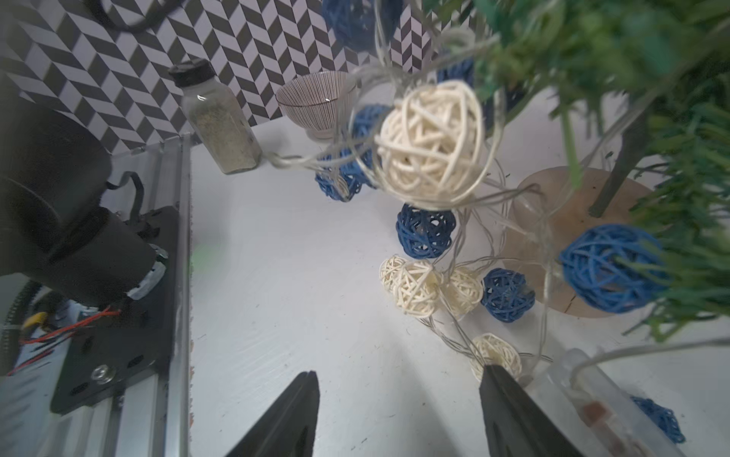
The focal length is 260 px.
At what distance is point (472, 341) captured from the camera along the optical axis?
0.188m

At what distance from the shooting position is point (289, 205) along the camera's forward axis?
11.87 inches

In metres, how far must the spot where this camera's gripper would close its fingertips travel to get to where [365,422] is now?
0.089

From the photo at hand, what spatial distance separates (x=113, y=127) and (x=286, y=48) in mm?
311

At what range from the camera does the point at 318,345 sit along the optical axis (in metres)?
0.195

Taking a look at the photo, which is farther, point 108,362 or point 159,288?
point 159,288

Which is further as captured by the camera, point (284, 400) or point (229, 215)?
point (229, 215)

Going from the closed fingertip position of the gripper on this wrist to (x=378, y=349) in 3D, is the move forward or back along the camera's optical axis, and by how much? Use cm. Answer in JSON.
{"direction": "forward", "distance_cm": 9.6}

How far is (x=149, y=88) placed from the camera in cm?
40.8

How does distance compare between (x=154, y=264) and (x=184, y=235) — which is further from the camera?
(x=184, y=235)

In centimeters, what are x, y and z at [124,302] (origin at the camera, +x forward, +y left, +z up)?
(22.1, 21.4, -5.6)

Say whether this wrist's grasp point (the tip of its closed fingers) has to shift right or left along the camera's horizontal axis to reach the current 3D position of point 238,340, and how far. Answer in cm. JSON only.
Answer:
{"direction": "left", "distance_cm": 10.9}

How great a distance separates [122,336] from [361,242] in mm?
208

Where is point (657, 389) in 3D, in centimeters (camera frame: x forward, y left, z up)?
(15.9, -17.9, -9.1)

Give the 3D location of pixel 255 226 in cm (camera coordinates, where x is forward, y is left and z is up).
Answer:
(28.1, 12.8, 0.7)

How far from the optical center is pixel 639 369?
0.167m

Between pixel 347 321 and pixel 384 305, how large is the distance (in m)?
0.033

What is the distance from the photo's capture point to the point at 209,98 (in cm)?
29.9

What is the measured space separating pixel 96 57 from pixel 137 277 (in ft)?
1.203

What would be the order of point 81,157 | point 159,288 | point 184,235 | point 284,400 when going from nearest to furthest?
point 284,400 < point 81,157 < point 159,288 < point 184,235

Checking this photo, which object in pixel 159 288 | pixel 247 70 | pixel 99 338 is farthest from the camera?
pixel 247 70

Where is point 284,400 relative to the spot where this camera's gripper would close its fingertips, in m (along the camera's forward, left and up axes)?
(-0.020, 0.030, 0.006)

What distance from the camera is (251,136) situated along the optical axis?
34.8cm

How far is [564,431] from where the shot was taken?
0.490 ft

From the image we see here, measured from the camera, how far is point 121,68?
0.385m

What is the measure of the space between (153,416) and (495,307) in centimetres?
24.9

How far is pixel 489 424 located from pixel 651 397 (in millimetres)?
159
